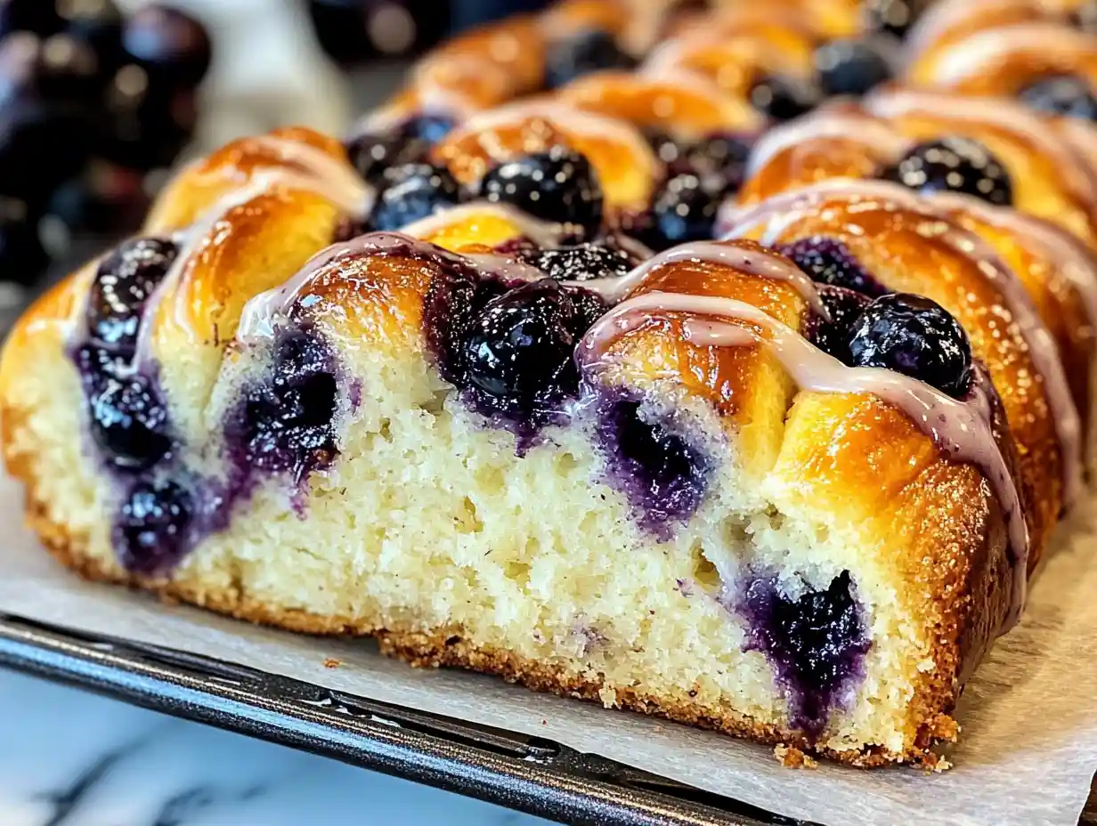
The baked blueberry @ (808, 643) is approximately 1.7cm in width.
To fit around the whole blueberry on top @ (525, 347), the fingers should spread 1.5cm.
The distance from the baked blueberry @ (808, 643) to the whole blueberry on top @ (525, 347) is 4.9cm.
